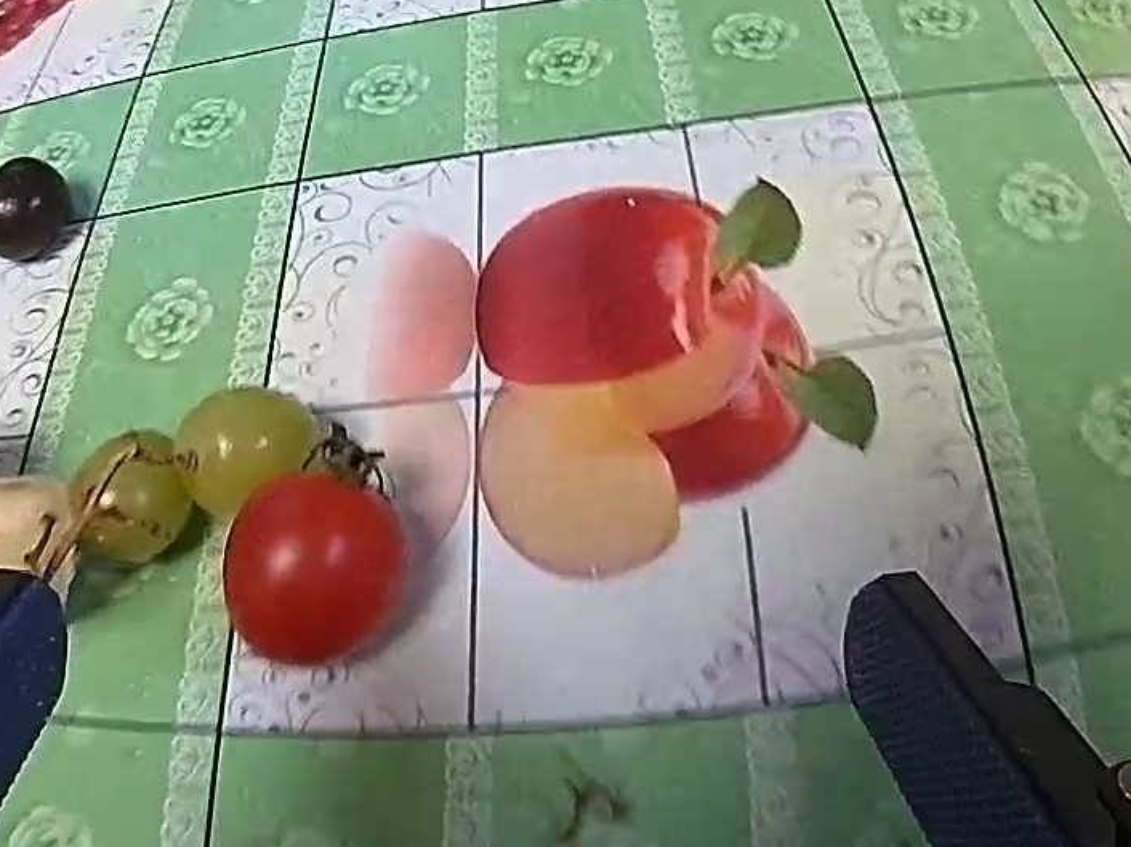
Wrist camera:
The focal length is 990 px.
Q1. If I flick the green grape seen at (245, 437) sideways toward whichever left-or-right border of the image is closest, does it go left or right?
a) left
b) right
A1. a) left

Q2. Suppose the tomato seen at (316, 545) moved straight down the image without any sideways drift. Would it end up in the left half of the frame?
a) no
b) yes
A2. b) yes

